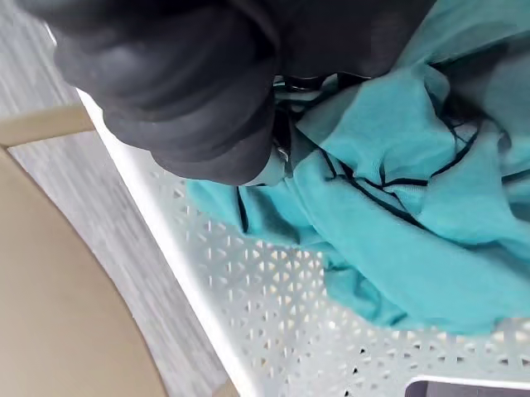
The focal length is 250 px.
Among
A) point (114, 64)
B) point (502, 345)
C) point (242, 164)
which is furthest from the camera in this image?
point (502, 345)

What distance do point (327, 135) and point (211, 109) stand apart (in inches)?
2.24

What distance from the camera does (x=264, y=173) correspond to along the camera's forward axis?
0.101 m

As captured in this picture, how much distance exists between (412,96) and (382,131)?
13 millimetres

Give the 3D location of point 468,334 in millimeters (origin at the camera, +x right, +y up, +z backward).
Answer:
(108, -65, -128)

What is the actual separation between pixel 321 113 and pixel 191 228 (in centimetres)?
7.9

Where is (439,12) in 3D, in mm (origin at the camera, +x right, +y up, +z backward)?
(56, 60, -76)

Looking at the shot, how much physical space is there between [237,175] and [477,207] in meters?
0.069

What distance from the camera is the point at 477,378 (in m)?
0.117

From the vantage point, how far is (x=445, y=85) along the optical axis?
8.5 centimetres

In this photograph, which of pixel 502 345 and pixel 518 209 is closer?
pixel 518 209

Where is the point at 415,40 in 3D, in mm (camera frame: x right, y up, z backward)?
(49, 52, -78)

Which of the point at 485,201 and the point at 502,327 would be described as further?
the point at 502,327

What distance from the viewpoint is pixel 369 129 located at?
87 millimetres

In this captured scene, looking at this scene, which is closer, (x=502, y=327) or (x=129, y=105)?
(x=129, y=105)

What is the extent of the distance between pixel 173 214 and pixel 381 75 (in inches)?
3.88

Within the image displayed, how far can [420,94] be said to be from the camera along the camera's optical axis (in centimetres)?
7.9

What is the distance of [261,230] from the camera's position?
0.125 m

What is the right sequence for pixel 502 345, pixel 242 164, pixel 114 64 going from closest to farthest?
pixel 114 64 < pixel 242 164 < pixel 502 345

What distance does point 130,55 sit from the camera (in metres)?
0.035

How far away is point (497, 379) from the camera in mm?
111

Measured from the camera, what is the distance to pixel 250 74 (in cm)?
5.1

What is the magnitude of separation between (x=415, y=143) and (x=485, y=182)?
0.94 inches
